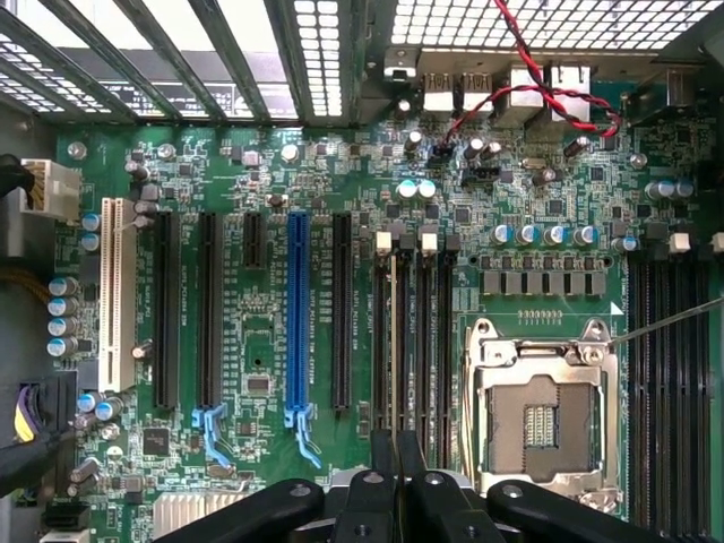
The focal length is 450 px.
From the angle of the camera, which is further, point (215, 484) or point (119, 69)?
point (215, 484)

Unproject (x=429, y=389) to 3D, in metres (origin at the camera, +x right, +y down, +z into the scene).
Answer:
(0.032, 0.054, 0.212)

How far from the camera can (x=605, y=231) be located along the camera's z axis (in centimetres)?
21.8

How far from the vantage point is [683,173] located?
22.0 cm

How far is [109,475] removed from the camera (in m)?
0.207

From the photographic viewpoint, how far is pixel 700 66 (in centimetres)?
19.0

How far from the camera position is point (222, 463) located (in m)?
0.196

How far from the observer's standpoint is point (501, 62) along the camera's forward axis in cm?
18.9

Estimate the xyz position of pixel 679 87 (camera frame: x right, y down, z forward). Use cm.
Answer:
(14.0, -8.3, 19.4)

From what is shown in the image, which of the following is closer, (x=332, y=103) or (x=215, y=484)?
(x=332, y=103)

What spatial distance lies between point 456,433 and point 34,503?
0.605ft

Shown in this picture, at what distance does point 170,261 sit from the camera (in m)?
0.205

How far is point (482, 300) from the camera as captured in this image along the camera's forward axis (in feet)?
0.705

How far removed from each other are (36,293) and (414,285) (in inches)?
6.83

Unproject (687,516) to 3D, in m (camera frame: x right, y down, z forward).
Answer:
(0.157, 0.116, 0.212)

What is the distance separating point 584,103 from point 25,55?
21.3 centimetres

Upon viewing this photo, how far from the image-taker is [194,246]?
0.211 metres

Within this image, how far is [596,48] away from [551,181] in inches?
2.26

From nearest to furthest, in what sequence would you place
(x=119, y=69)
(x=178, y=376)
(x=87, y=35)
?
(x=87, y=35), (x=119, y=69), (x=178, y=376)

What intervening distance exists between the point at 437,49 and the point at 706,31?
0.329ft

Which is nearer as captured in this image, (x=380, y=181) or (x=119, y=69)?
(x=119, y=69)

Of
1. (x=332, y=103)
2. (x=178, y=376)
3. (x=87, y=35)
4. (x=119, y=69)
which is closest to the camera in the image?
(x=87, y=35)

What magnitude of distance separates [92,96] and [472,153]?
166 mm
